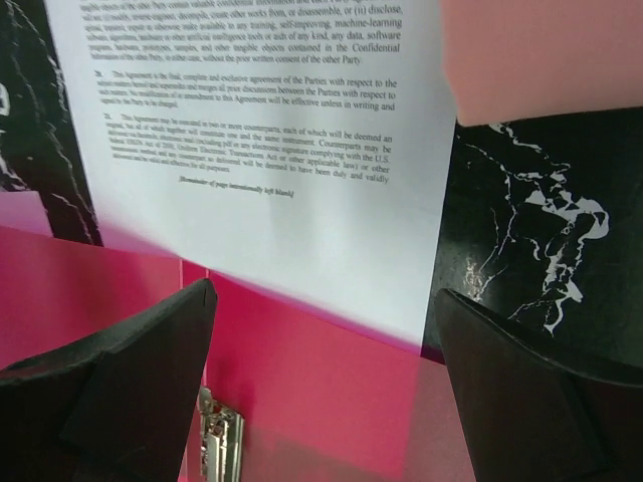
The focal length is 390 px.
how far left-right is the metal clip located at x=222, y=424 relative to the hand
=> 7.0 centimeters to the left
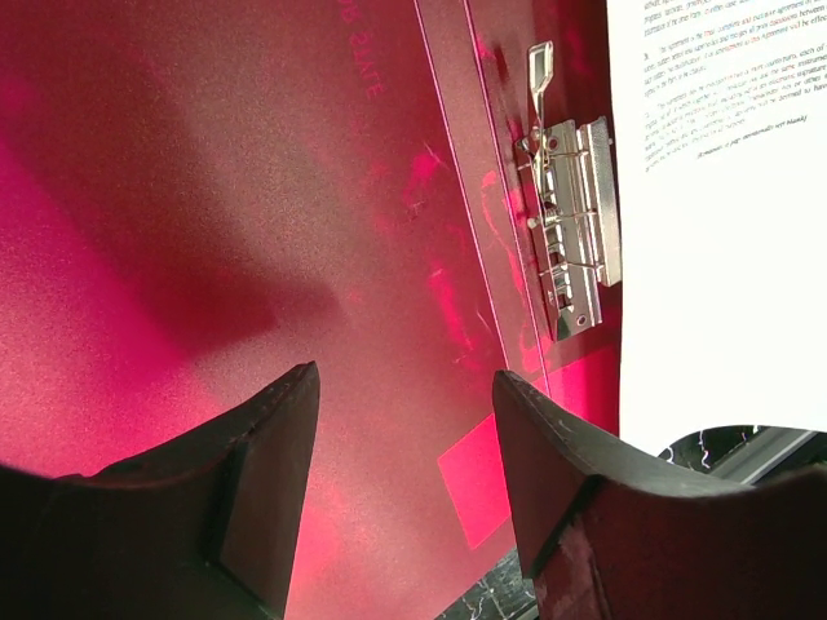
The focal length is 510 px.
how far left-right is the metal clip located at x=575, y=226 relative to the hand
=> 6.7 centimeters to the right
